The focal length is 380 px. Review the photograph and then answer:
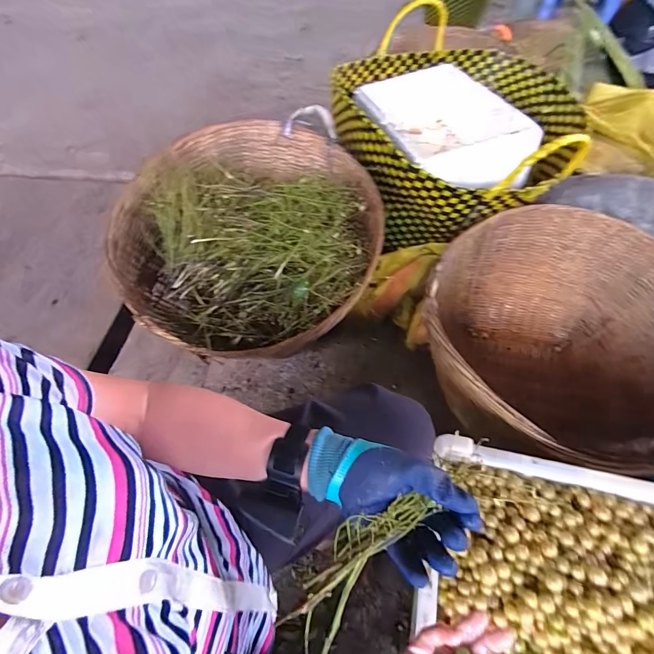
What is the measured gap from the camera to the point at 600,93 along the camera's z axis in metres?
1.212

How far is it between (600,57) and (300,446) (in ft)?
6.485

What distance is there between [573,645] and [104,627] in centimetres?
52.3

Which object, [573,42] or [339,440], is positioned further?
[573,42]

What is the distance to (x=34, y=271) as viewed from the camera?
1.166 m

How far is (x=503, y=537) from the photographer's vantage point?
51.9 centimetres

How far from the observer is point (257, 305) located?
797mm

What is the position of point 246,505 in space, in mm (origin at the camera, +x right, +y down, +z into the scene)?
(-79, 175, 371)

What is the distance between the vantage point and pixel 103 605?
0.688 feet

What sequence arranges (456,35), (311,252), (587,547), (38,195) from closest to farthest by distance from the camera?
(587,547)
(311,252)
(38,195)
(456,35)

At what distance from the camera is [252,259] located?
77.9 centimetres

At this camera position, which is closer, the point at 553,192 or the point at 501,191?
the point at 501,191

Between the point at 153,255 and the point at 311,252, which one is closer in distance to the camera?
the point at 311,252

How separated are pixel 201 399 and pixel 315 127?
0.722 m

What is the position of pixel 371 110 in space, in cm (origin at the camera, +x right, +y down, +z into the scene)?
(11.4, -55.0, 96.2)

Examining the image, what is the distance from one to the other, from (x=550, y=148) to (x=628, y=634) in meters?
0.755

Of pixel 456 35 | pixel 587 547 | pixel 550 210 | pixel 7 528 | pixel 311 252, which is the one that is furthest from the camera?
pixel 456 35

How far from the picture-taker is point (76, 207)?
4.227 feet

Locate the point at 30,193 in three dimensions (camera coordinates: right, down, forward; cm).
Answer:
(-102.2, -46.1, 130.6)

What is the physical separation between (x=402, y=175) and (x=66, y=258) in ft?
3.460

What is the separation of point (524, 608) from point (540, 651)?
0.049 m

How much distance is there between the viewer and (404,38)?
150.7cm

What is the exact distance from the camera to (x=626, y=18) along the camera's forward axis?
118.4 cm
